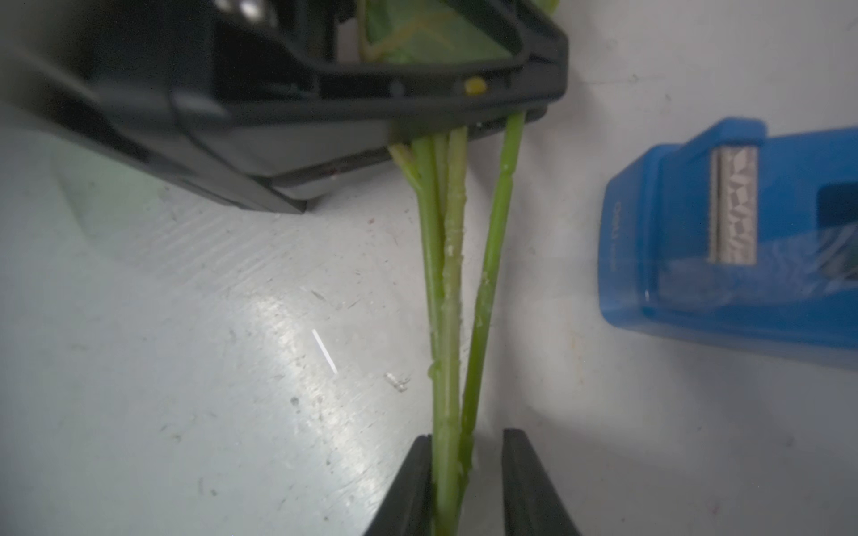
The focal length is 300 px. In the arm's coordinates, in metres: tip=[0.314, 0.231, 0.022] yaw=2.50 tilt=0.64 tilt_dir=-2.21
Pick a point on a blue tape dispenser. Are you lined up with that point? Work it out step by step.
Blue tape dispenser: pixel (696, 240)
Where the gripper would land if lowered straight down: (451, 446)
Gap right in the picture ≈ 0.060 m
Gap up in the picture ≈ 0.055 m
Picture right, in the arm's axes = (cos(yaw), sin(yaw)) = (cos(2.50), sin(2.50)) = (-0.801, 0.598)
Picture up, in the arm's axes = (-sin(yaw), cos(yaw)) = (-0.598, -0.801)
Move = gap right · picture right + gap up · picture up = 0.060 · (-0.801, 0.598) + 0.055 · (-0.598, -0.801) = (-0.081, -0.008) m
Goal = tip + move = (0.314, 0.231) + (-0.081, -0.008) = (0.233, 0.223) m
Distance to move = √((-0.081)² + (-0.008)²) = 0.081 m
Lined up (within 0.02 m)? 0.081 ≥ 0.02, so no
